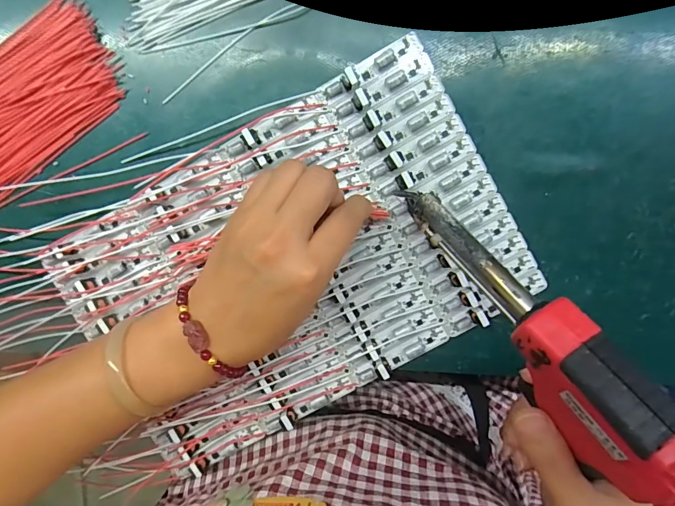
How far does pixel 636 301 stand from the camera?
290mm

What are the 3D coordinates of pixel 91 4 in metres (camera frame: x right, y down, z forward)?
(-0.166, -0.168, 0.266)

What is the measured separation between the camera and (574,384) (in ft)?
0.587

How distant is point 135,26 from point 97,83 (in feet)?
0.150

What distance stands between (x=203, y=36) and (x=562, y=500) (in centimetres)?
34.3

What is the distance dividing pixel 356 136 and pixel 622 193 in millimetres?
182

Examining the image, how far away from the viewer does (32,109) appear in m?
0.268

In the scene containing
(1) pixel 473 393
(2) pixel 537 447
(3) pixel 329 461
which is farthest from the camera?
(1) pixel 473 393

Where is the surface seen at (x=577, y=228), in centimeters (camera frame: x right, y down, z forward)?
(16.2, -1.7, 28.2)

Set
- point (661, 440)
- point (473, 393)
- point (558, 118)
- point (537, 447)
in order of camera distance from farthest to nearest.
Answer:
point (473, 393), point (558, 118), point (537, 447), point (661, 440)

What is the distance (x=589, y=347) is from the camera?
0.180 meters

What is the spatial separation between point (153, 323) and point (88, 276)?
3.43 inches

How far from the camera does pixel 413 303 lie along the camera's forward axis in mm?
286

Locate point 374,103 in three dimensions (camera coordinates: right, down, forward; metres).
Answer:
(0.024, -0.099, 0.270)

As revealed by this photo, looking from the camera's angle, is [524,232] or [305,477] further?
[524,232]

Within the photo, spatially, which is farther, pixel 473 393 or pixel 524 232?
pixel 473 393

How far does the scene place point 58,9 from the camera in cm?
26.3

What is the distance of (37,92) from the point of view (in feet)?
0.873

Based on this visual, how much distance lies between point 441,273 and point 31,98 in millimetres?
304

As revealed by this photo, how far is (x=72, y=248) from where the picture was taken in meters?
0.275

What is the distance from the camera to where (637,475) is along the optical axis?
172 mm

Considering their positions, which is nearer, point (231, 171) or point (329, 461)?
point (329, 461)

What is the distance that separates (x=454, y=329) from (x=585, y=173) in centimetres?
13.6
